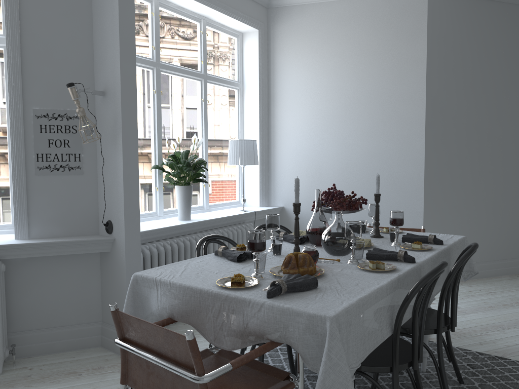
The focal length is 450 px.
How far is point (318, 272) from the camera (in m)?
2.072
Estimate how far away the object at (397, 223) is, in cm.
277.1
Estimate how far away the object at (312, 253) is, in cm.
224.8
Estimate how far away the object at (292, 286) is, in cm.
179.6
